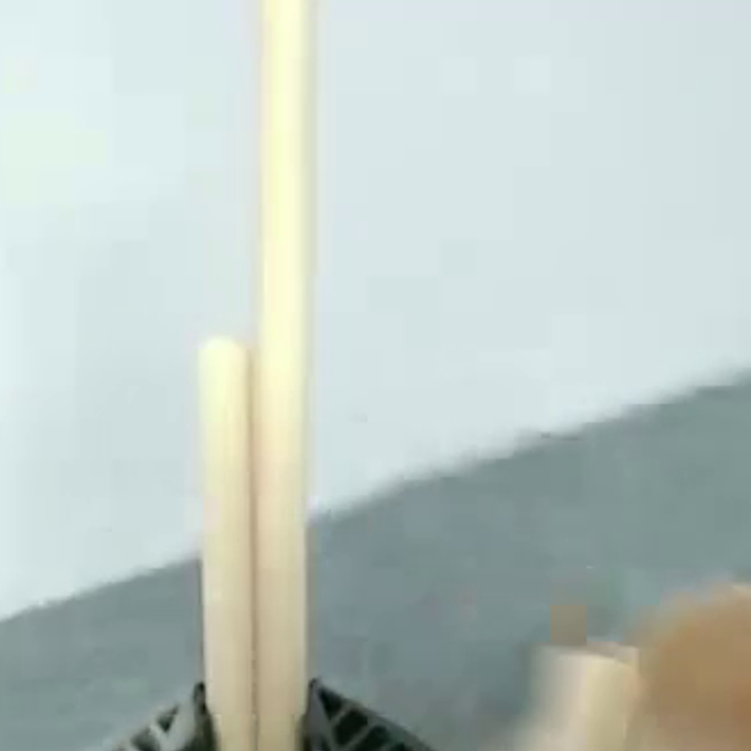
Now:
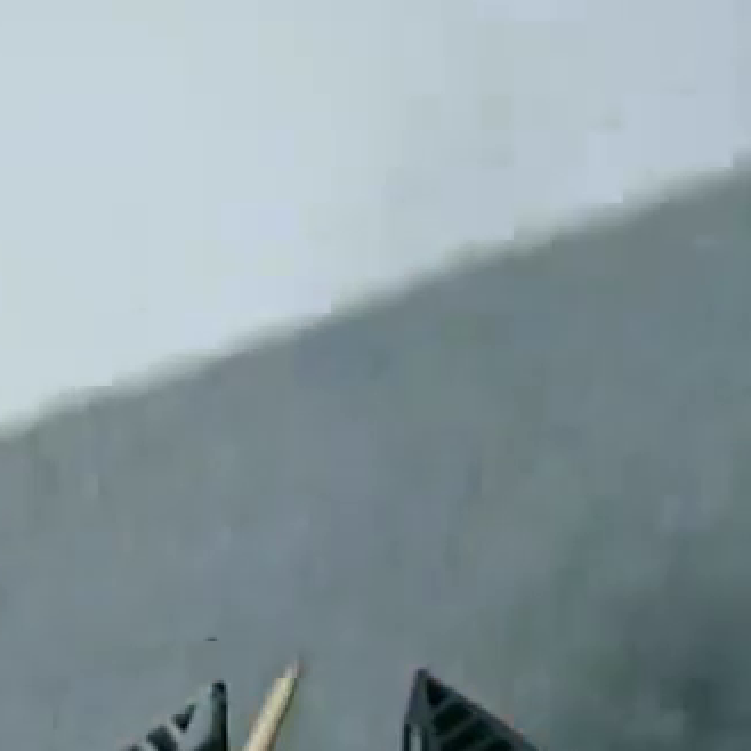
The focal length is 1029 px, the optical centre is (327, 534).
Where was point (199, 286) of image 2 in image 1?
out of view
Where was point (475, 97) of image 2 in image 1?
[46, 477]
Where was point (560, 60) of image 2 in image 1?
[117, 454]
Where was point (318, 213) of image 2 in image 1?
out of view
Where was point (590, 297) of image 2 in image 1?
[145, 634]
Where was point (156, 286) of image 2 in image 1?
out of view
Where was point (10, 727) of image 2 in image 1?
out of view
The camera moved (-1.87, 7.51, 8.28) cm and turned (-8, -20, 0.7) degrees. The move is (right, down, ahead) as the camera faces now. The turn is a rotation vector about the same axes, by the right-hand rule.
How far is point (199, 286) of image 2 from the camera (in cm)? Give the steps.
Match in image 1: out of view, so can't triangulate
Depth ≈ 43.7 cm
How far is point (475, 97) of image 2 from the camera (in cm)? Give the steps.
Match in image 1: (46, 477)
Lens distortion: small
With the camera's turn undone = (46, 477) rotated by (8, 20, -0.7) degrees = (409, 335)
Shift in y = 335 − 97 = 238 px
Pixels from centre = 335 − 534 = -199 px
Depth = (focal length × move down − pixels from centre × move ahead) / shift = (1029 × 7.51 − (-199) × 8.28) / 238 = (7727.79 − (-1647.72)) / 238 = 9375.51 / 238 = 39.4 cm
